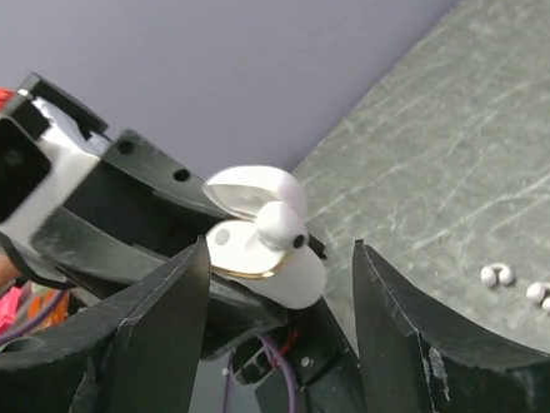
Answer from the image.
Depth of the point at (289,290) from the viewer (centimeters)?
Approx. 17.6 cm
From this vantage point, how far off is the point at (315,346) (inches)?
Approx. 21.4 in
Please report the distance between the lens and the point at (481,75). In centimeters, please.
Approx. 61.1 cm
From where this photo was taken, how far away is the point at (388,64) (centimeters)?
Approx. 80.2 cm
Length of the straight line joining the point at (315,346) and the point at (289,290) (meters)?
Approx. 0.390 m
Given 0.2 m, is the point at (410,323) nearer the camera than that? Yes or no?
Yes
